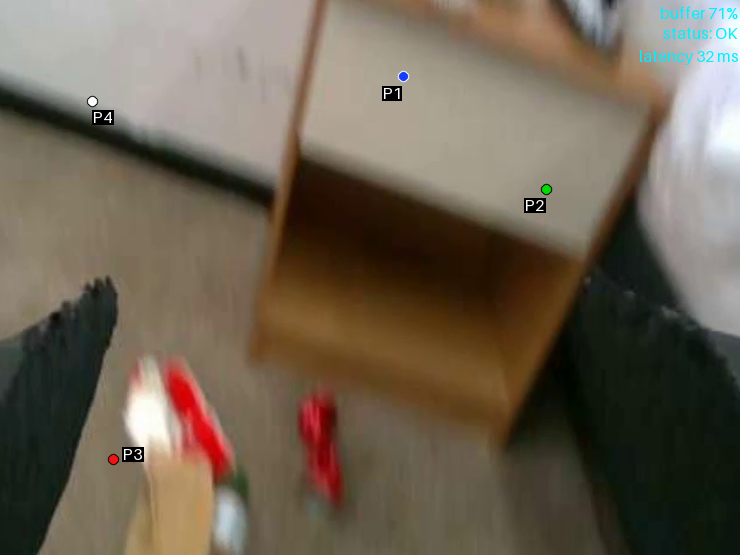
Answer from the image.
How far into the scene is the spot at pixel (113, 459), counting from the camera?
652 mm
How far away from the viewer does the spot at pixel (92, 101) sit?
966 mm
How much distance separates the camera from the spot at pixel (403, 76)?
624 mm
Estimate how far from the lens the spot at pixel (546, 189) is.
686 mm
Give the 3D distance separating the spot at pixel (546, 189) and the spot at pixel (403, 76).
196 mm
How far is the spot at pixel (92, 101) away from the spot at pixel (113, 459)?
535 mm
